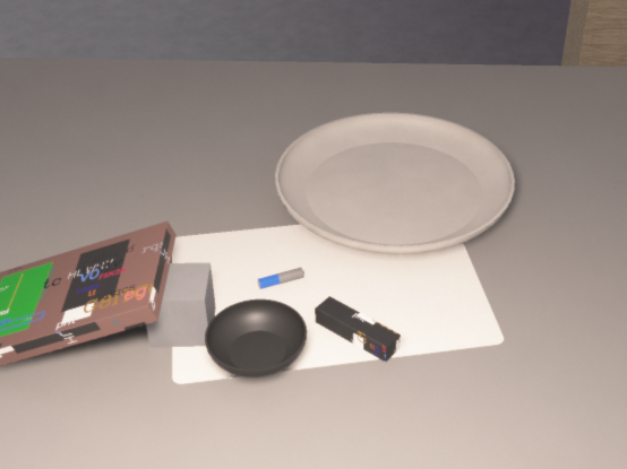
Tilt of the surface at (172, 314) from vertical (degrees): 0
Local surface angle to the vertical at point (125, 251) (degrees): 71
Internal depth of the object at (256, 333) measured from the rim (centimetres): 2
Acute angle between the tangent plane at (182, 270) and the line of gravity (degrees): 90
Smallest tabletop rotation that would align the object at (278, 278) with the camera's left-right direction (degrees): 21
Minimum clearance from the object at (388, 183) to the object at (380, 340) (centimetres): 7
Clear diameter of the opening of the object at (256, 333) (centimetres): 8
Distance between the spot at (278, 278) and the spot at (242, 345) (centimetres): 9
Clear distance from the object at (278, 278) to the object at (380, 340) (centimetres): 5
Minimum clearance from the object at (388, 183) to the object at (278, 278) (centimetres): 4
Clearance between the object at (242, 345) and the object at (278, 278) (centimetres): 4
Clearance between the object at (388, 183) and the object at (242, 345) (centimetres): 10
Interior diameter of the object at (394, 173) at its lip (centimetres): 25
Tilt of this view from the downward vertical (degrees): 52
